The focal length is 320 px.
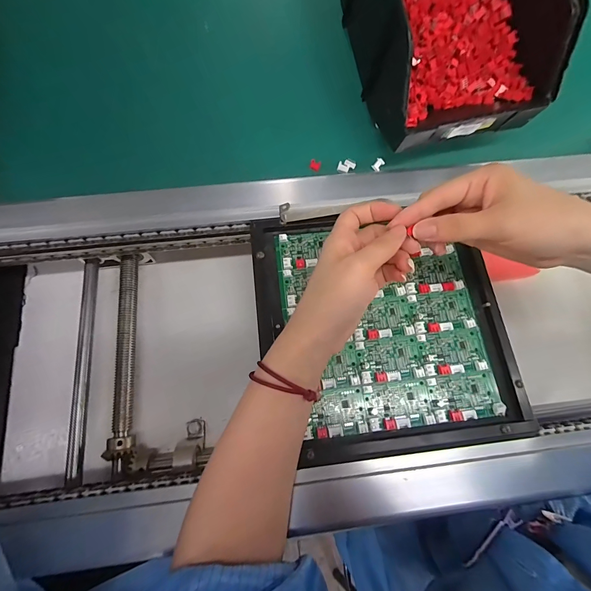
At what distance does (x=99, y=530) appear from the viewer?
0.261 metres

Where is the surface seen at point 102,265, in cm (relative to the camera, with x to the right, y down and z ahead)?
(-23.3, -3.6, 38.4)

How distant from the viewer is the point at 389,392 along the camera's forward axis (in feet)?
0.915

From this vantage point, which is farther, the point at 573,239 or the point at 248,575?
the point at 573,239

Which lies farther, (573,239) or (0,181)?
(0,181)

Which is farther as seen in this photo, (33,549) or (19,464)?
(19,464)

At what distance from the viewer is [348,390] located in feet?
0.914

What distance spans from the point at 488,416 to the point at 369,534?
21.0 cm

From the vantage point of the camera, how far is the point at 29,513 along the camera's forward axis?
206mm

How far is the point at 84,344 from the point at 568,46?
529 mm

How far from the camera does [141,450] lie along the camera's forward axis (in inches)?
12.13

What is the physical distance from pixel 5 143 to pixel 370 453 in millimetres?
463

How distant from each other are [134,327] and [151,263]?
93 mm

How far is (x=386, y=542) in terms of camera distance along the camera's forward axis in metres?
0.344

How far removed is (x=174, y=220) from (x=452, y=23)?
0.341m

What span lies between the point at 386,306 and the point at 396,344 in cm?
3.7

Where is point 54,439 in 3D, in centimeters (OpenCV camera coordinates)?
(-24.4, 14.6, 32.1)

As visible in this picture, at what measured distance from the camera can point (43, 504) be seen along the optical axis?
0.220m

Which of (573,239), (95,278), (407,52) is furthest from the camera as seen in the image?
(95,278)

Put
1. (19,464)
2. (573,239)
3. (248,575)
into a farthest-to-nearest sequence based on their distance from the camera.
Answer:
(19,464)
(573,239)
(248,575)

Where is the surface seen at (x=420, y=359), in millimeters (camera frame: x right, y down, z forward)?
(115, 58, 290)

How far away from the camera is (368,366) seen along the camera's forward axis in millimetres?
286

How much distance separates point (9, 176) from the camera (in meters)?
0.323
